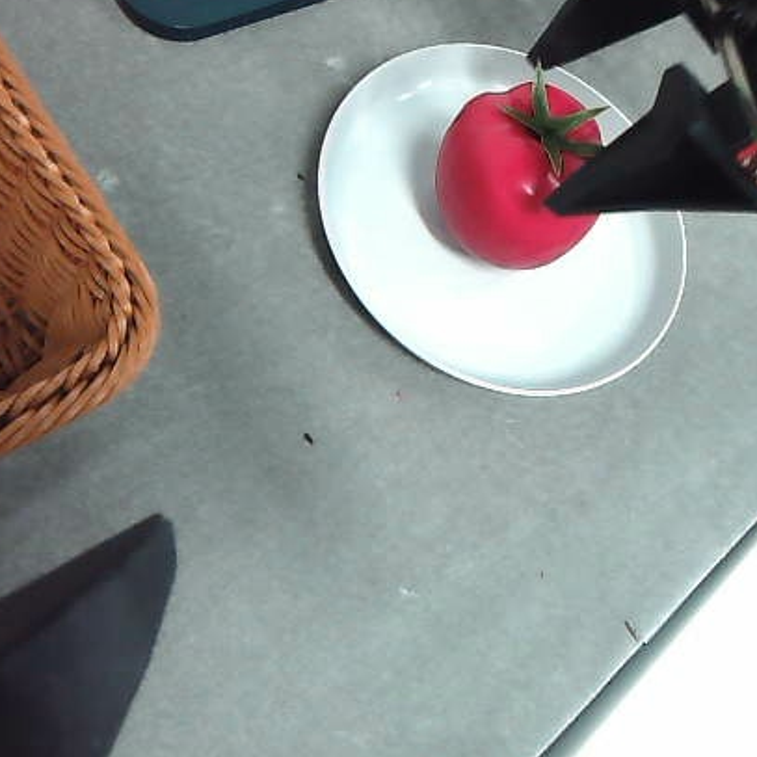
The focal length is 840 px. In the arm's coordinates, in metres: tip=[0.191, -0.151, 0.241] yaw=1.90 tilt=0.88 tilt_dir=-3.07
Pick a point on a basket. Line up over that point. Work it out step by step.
Basket: pixel (19, 300)
Spot straight below the gripper: (312, 682)
Offset right in the image ≈ -0.123 m
Offset up in the image ≈ 0.126 m
Image right, in the arm's axes = (cos(yaw), sin(yaw)) = (cos(1.90), sin(1.90)) = (-0.323, 0.946)
Image up, in the arm's axes = (-sin(yaw), cos(yaw)) = (-0.946, -0.323)
Move = offset right · image right + offset up · image up = -0.123 · (-0.323, 0.946) + 0.126 · (-0.946, -0.323) = (-0.079, -0.157) m
New position = tip + move = (0.191, -0.151) + (-0.079, -0.157) = (0.112, -0.308) m
Length of the move = √((-0.079)² + (-0.157)²) = 0.176 m
Lined up to begin with (within 0.02 m)? 0.176 ≥ 0.02, so no
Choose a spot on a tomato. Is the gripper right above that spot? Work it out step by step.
Tomato: pixel (516, 142)
Spot straight below the gripper: (312, 682)
Offset right in the image ≈ 0.056 m
Offset up in the image ≈ 0.204 m
Image right, in the arm's axes = (cos(yaw), sin(yaw)) = (cos(1.90), sin(1.90)) = (-0.323, 0.946)
Image up, in the arm's axes = (-sin(yaw), cos(yaw)) = (-0.946, -0.323)
Move = offset right · image right + offset up · image up = 0.056 · (-0.323, 0.946) + 0.204 · (-0.946, -0.323) = (-0.211, -0.013) m
New position = tip + move = (0.191, -0.151) + (-0.211, -0.013) = (-0.020, -0.164) m
Length of the move = √((-0.211)² + (-0.013)²) = 0.211 m
Lined up (within 0.02 m)? 0.211 ≥ 0.02, so no
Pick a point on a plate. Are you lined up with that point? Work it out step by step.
Plate: pixel (560, 328)
Spot straight below the gripper: (312, 682)
Offset right in the image ≈ 0.102 m
Offset up in the image ≈ 0.159 m
Image right, in the arm's axes = (cos(yaw), sin(yaw)) = (cos(1.90), sin(1.90)) = (-0.323, 0.946)
Image up, in the arm's axes = (-sin(yaw), cos(yaw)) = (-0.946, -0.323)
Move = offset right · image right + offset up · image up = 0.102 · (-0.323, 0.946) + 0.159 · (-0.946, -0.323) = (-0.183, 0.045) m
New position = tip + move = (0.191, -0.151) + (-0.183, 0.045) = (0.008, -0.106) m
Length of the move = √((-0.183)² + 0.045²) = 0.188 m
Lined up (within 0.02 m)? 0.188 ≥ 0.02, so no
